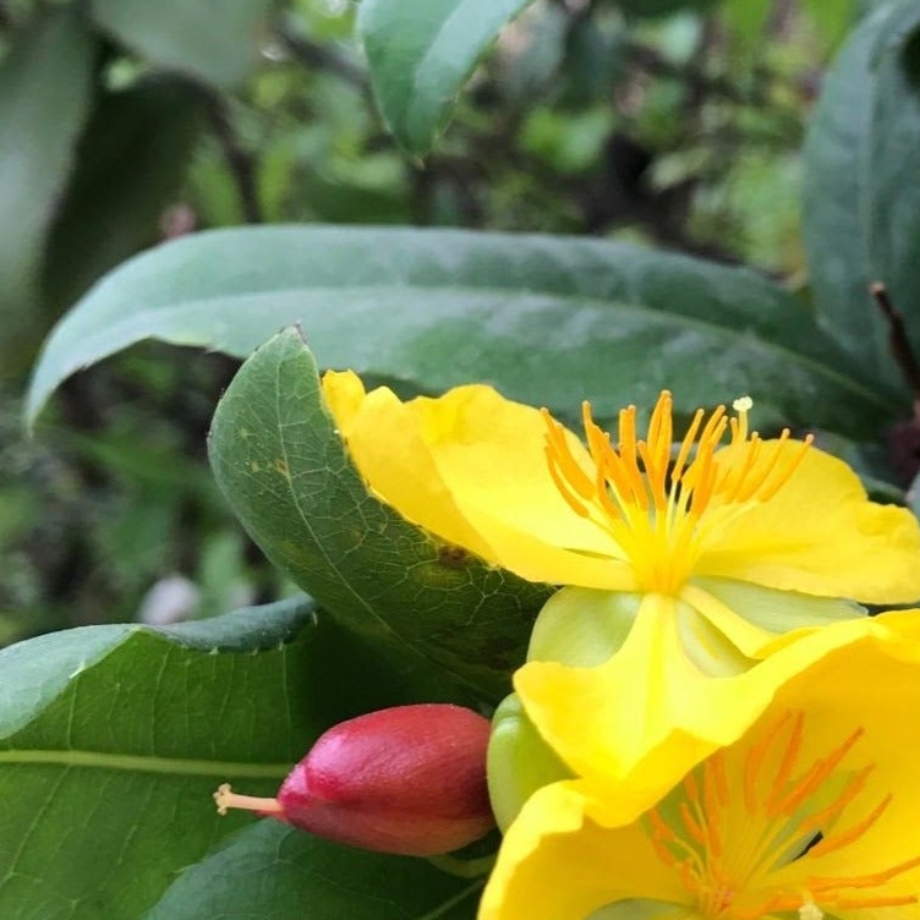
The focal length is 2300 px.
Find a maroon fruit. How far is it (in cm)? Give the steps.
Location: (389, 783)
Edge pixels: (218, 809), (485, 768)
Size in pixels = sqrt((485 - 218)^2 + (809 - 768)^2) = 270 px
Real size ≈ 1.4 cm
Distance = focal length * real size / size in pixels = 2300 * 1.4 / 270 = 11.9 cm
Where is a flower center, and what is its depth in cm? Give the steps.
Location: (778, 841)
Edge pixels: (686, 776), (909, 903)
Size in pixels = sqrt((909 - 686)^2 + (903 - 776)^2) = 257 px
Real size ≈ 1.4 cm
Distance = focal length * real size / size in pixels = 2300 * 1.4 / 257 = 12.5 cm
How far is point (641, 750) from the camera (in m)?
0.113
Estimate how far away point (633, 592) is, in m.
0.125
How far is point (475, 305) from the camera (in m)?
0.165
